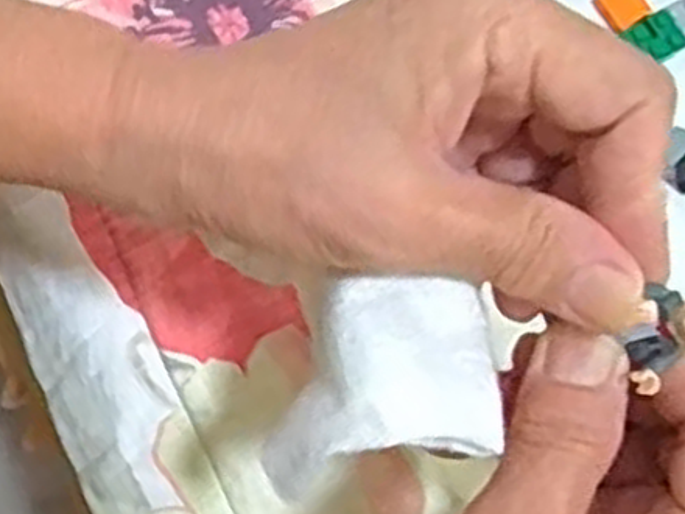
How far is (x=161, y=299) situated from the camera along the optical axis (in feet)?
1.206

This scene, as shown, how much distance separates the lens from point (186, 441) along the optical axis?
1.186 ft

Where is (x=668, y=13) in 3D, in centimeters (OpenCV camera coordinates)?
(11.1, -8.6, 42.1)

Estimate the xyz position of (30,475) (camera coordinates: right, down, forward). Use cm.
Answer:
(-23.1, 16.3, 76.9)

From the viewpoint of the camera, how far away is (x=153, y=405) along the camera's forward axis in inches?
14.28

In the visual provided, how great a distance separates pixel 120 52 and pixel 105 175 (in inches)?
1.15

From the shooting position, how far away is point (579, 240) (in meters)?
0.254

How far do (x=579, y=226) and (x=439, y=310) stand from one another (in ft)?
0.119

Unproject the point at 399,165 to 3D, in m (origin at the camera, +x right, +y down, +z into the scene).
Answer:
(0.010, -0.019, 0.241)

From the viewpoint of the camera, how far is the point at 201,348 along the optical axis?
14.39 inches

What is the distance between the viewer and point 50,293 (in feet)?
1.211

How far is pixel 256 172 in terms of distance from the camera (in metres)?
0.240

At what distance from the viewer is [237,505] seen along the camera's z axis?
35.8 centimetres

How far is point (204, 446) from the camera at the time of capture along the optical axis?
361 millimetres
